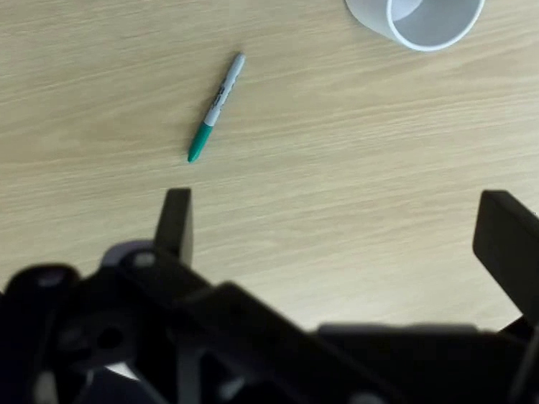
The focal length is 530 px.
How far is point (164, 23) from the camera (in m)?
0.524
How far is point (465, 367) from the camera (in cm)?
8.7
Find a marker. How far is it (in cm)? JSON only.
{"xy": [202, 135], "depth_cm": 56.9}
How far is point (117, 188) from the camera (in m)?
0.598
